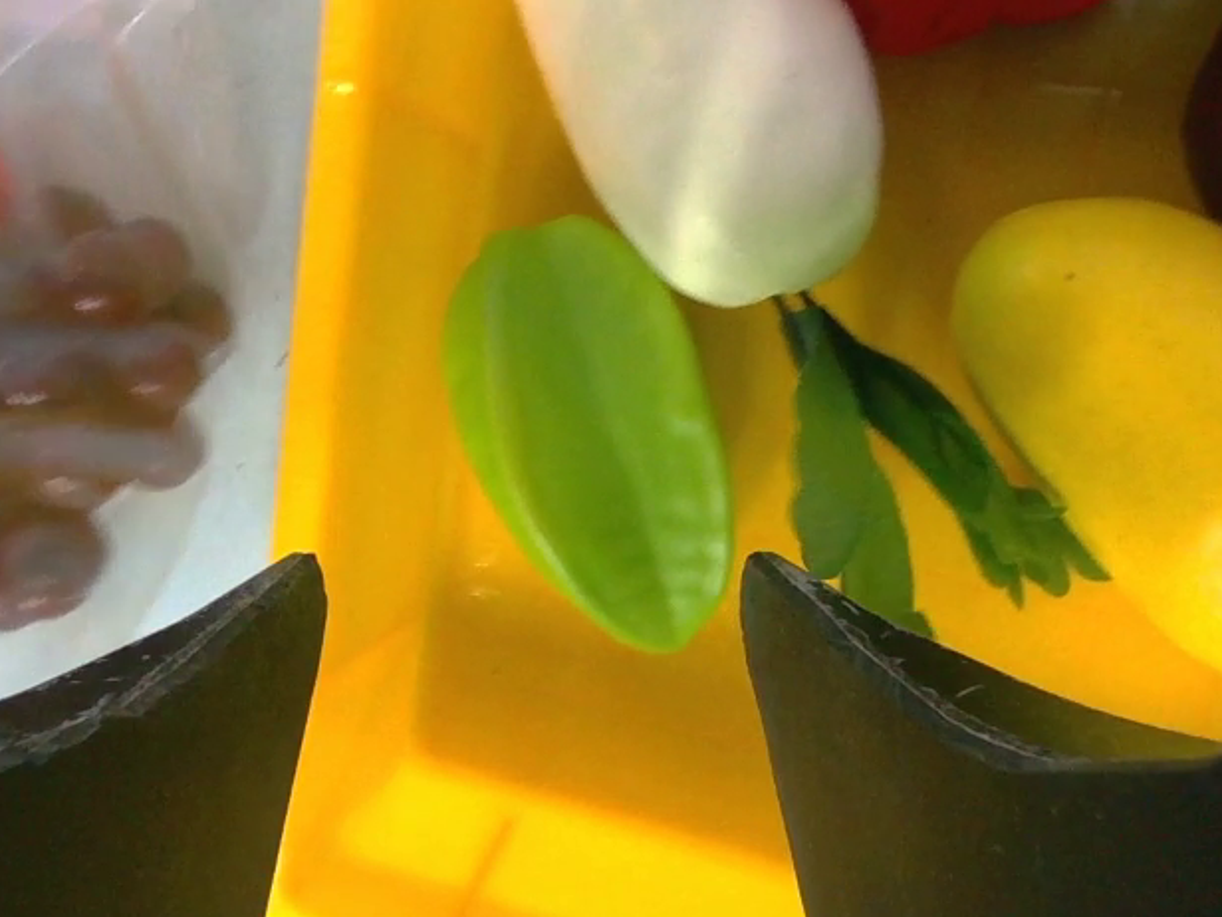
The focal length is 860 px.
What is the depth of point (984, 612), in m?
0.197
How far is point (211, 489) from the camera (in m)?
0.253
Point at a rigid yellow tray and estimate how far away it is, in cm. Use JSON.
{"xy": [536, 786], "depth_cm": 23.3}
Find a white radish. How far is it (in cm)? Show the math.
Pixel: (711, 86)
Edge pixels: (574, 149), (879, 149)
Apparent size = 879 - 574 = 305 px
Actual size ~ 5.7 cm
Distance from the camera = focal length * actual size / apparent size = 860 * 5.7 / 305 = 16.1 cm
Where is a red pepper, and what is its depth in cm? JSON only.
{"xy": [909, 36], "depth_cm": 16.3}
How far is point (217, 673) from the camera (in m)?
0.098
